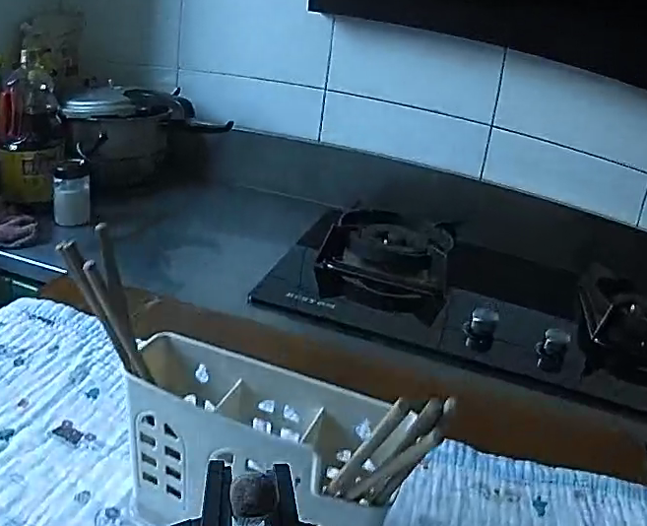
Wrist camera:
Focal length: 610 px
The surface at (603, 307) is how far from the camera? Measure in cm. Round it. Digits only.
87
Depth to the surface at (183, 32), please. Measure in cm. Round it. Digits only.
120
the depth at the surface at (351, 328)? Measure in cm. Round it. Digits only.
79
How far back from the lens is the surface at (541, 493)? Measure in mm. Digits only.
523
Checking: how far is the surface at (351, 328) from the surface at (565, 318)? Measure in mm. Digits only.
377
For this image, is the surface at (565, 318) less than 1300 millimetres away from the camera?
Yes
